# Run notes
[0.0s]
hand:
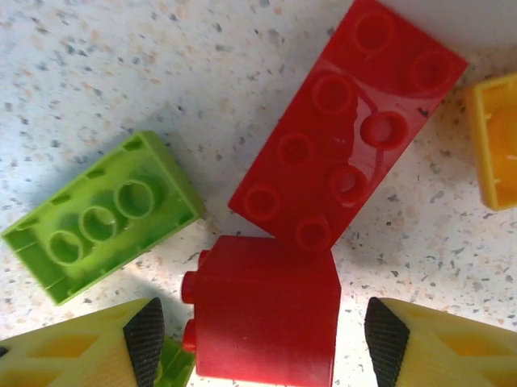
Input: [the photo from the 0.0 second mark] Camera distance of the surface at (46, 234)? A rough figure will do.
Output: 4 inches
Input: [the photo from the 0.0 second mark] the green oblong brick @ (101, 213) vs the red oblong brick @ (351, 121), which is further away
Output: The green oblong brick
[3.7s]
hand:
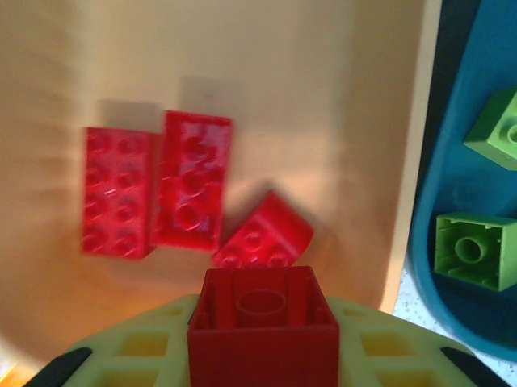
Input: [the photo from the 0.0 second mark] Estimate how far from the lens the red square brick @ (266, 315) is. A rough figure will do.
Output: 3 inches
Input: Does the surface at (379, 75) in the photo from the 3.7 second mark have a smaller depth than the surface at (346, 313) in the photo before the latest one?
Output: No
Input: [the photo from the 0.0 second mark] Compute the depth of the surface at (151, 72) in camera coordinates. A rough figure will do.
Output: 4 inches
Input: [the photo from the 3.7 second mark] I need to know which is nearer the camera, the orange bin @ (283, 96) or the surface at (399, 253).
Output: The surface at (399, 253)
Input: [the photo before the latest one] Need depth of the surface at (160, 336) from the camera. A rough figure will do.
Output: 4 inches
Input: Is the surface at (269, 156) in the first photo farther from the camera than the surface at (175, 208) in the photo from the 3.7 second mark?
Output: No
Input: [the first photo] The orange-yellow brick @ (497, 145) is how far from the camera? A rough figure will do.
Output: 3 inches
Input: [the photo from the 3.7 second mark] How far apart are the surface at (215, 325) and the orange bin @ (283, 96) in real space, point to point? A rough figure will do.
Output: 5 inches
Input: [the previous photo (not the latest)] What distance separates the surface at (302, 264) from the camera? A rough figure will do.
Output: 4 inches
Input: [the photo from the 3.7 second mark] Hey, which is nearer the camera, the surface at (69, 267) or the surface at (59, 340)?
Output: The surface at (59, 340)
